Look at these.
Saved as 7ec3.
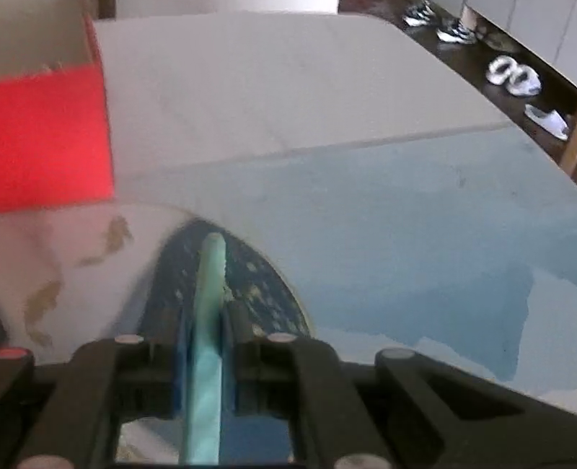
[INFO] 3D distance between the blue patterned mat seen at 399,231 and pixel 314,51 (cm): 27.4
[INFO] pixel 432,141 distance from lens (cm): 47.3
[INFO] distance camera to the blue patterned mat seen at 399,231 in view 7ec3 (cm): 38.5
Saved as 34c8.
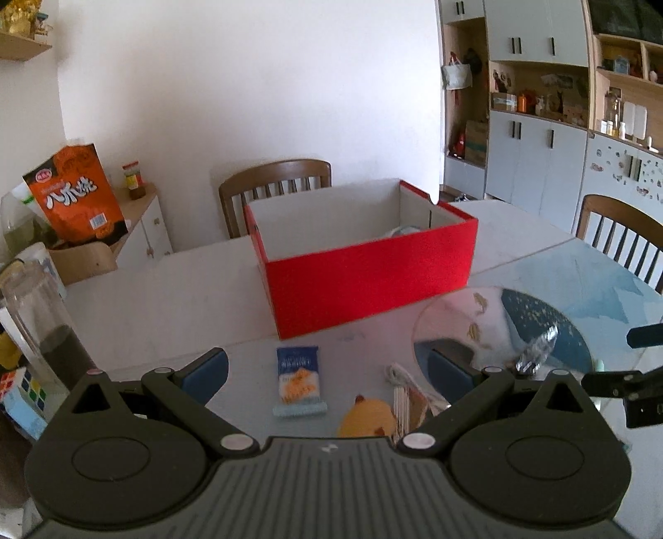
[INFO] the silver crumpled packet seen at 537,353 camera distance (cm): 25.1
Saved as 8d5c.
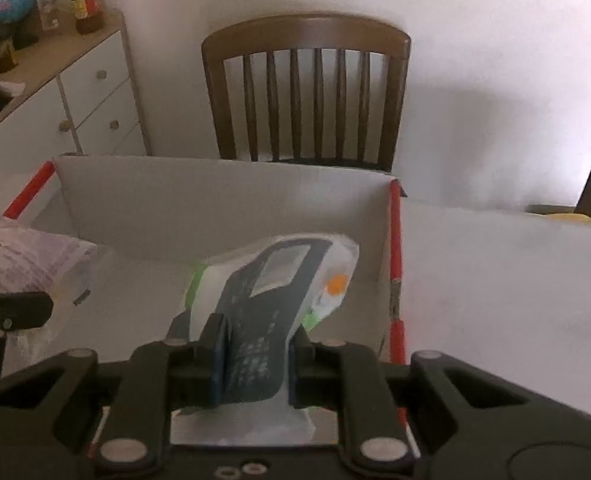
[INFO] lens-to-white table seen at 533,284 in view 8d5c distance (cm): 36.1
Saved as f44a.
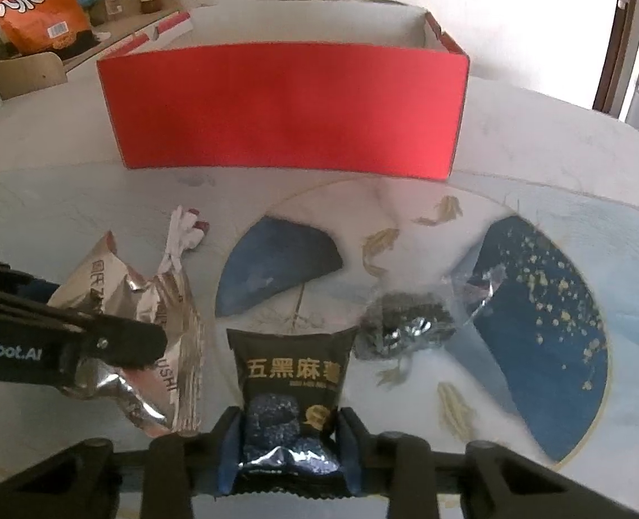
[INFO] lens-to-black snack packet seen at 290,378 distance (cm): 13.5
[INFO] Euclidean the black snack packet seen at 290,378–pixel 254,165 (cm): 23.6
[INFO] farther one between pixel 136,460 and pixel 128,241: pixel 128,241
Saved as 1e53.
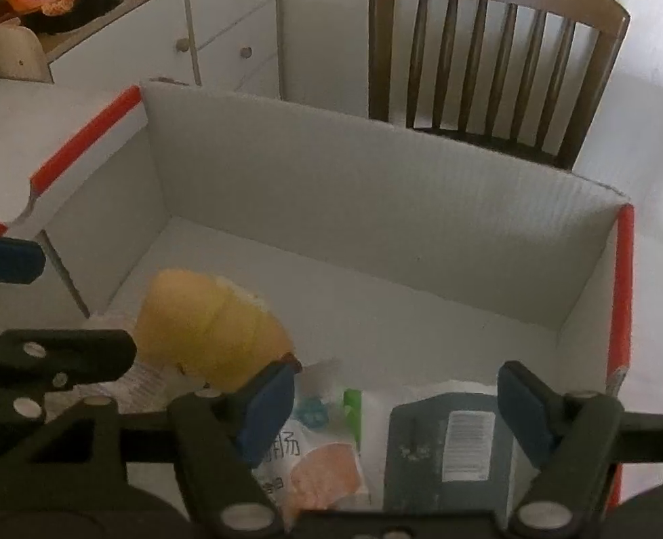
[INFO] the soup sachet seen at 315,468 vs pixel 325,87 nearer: soup sachet seen at 315,468
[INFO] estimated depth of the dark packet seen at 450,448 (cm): 18.8
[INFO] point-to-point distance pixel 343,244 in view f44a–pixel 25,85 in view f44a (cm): 72.8
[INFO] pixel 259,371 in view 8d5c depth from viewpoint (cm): 11.4
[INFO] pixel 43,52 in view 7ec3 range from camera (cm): 45.7
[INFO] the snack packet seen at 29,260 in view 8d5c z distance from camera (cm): 19.3
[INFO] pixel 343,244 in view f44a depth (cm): 26.7
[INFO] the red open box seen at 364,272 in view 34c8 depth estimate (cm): 34.6
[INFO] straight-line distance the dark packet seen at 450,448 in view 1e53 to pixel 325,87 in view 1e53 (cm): 103.3
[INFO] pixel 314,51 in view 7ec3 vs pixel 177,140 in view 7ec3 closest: pixel 177,140 in view 7ec3
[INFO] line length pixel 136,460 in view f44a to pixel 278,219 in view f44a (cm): 22.0
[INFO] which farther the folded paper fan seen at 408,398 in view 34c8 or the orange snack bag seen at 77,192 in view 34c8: orange snack bag
